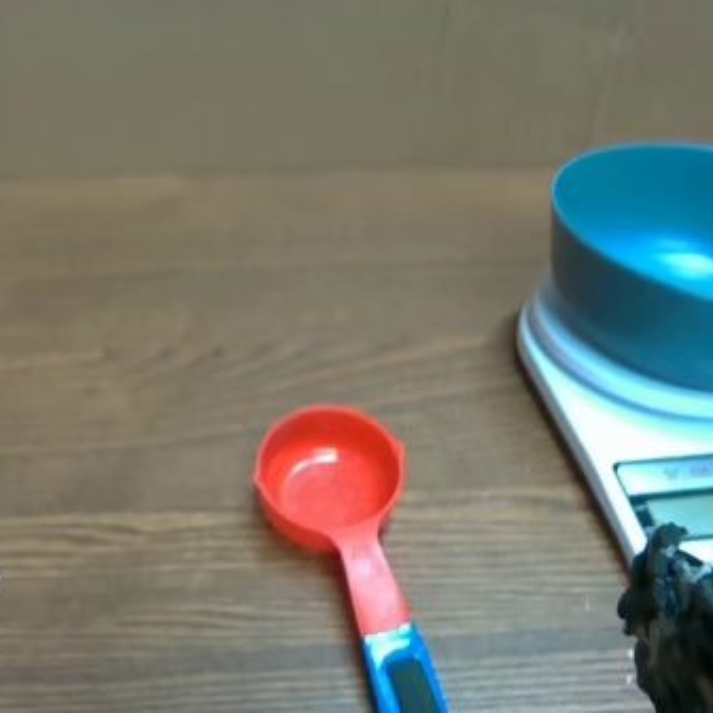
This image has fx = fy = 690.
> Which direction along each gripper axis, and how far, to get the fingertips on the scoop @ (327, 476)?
Right 0.8cm, then down 13.3cm, then forward 19.3cm.
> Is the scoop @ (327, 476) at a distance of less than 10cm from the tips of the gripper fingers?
No.
